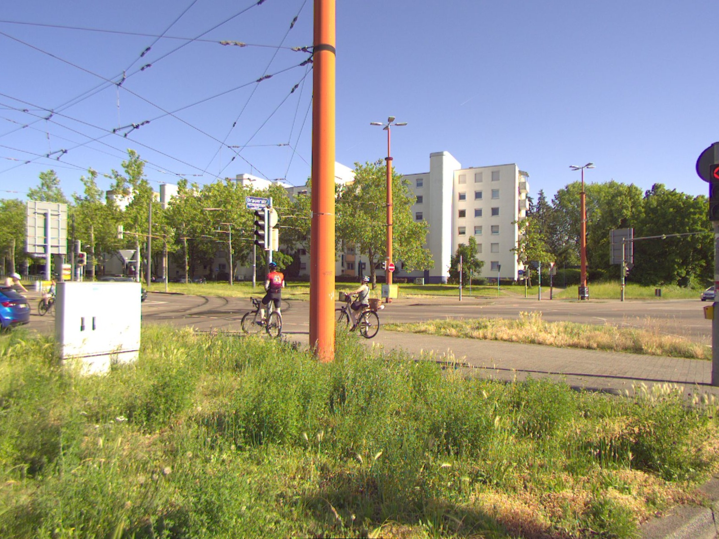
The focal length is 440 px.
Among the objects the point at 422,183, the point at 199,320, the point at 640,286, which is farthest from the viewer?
the point at 422,183

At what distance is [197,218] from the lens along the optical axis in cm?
6239

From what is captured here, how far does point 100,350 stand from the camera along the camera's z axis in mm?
6688

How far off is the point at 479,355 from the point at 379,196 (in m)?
46.1

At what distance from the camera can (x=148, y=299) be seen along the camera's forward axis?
29.3 m

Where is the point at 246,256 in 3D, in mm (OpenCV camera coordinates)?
(-19542, -2134, 75806)

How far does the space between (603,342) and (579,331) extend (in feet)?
2.41

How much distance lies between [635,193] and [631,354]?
8066 centimetres

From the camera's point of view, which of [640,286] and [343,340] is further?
[640,286]

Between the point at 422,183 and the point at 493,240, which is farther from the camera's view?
the point at 422,183

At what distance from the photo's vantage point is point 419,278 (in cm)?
6717

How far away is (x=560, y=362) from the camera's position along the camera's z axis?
812cm

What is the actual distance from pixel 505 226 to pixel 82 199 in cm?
5810

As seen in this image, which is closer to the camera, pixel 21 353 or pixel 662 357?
pixel 21 353

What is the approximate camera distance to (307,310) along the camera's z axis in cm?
763

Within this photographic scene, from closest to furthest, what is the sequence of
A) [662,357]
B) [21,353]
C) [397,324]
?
[21,353] < [662,357] < [397,324]

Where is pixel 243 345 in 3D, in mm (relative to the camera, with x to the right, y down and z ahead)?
(-2035, 1285, 7697)

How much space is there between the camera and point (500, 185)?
7105 cm

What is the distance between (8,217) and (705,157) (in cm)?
7627

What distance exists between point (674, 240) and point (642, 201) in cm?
658

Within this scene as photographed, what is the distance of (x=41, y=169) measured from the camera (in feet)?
178

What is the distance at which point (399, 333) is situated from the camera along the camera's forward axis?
39.0 feet

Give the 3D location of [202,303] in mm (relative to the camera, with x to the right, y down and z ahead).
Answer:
(-9338, 1955, 26066)
